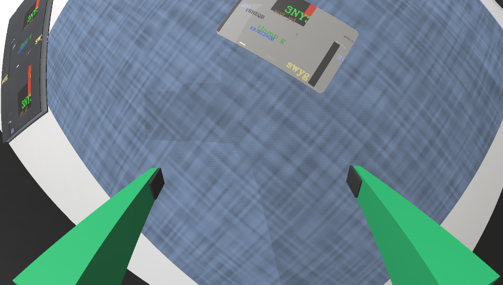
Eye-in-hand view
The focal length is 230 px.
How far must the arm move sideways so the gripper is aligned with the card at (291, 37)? right by 2.4 cm
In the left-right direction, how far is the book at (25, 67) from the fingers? left by 29.7 cm
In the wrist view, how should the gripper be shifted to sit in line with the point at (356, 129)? right by 6.6 cm, then up by 1.3 cm
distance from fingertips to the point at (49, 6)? 34.0 cm
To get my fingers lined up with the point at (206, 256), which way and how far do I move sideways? left by 3.7 cm
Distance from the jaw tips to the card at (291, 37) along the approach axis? 6.1 cm
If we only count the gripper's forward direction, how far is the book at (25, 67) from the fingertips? 10.7 cm
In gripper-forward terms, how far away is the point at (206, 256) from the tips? 1.0 cm
